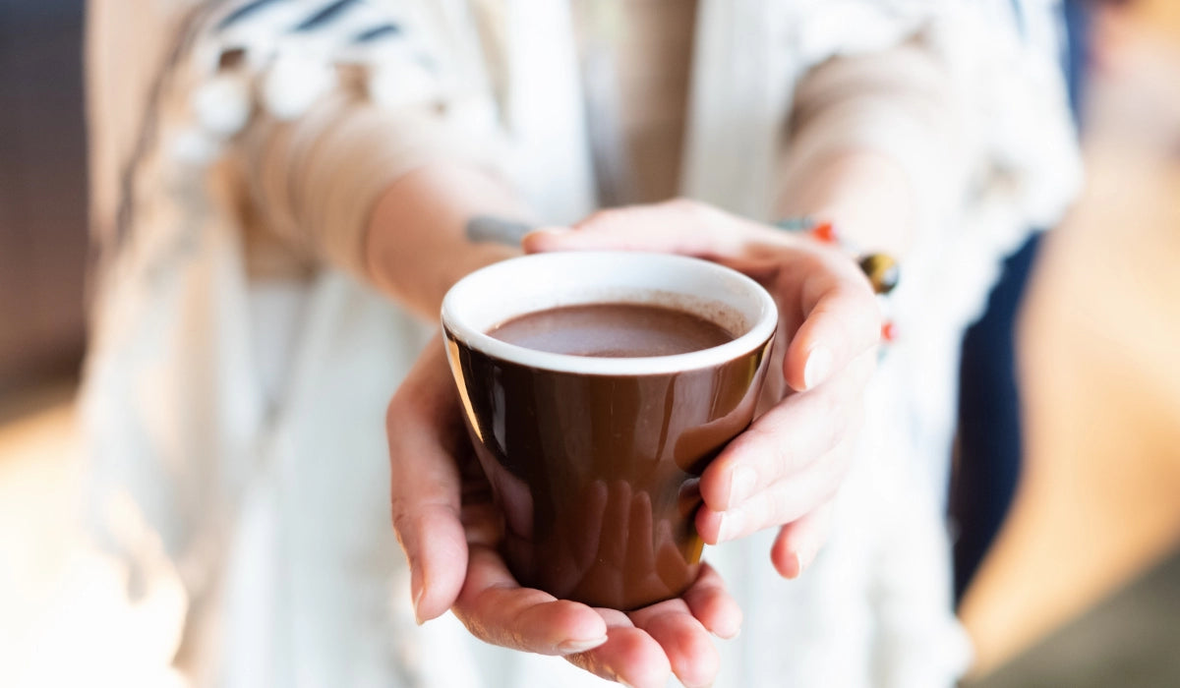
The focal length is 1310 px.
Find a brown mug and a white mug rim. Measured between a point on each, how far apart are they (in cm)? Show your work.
Brown mug: pixel (606, 418), depth ≈ 30.1 cm
White mug rim: pixel (614, 365), depth ≈ 29.4 cm
Gap across the image ≈ 1.2 cm
Depth gap = 30.1 − 29.4 = 0.7 cm
Straight-line distance = √(gap across the image² + depth gap²) = √(1.2² + 0.7²) = 1.4 cm
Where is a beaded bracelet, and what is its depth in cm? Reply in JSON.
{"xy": [866, 260], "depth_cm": 40.1}
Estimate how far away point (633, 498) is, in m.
0.319
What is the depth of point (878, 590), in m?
0.518
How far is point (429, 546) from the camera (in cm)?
31.8
